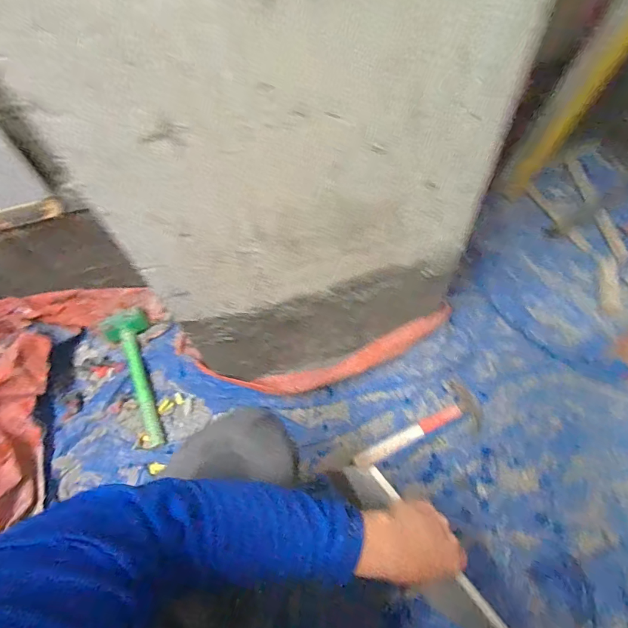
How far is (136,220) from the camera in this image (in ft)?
1.586

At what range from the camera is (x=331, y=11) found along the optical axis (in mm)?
358

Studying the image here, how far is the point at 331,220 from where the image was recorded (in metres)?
0.567

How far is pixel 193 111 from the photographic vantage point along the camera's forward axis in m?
0.403

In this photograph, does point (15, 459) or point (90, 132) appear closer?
point (90, 132)

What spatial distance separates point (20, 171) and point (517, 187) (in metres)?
1.182

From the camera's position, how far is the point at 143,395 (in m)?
0.912

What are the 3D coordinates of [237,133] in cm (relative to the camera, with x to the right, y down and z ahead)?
(-8.0, -18.9, 42.9)

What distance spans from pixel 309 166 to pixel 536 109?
0.869 m

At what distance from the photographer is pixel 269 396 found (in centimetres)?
86.5

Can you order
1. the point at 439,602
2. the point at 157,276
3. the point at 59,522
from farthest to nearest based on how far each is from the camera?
the point at 439,602
the point at 157,276
the point at 59,522

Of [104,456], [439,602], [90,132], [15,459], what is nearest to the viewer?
[90,132]

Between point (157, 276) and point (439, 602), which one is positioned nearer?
point (157, 276)

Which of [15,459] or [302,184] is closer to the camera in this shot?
[302,184]

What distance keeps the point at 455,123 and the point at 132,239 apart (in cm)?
41.7

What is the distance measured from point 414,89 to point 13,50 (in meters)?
0.369

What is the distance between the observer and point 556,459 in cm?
82.1

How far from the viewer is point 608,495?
2.556 ft

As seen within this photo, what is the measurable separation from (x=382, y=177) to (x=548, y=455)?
691 mm

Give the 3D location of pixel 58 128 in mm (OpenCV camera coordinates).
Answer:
(-238, -172, 382)

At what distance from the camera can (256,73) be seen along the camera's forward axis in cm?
38.1

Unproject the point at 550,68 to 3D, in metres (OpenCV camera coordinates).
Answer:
(0.569, -0.589, 0.984)

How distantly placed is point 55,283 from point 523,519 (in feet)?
3.753
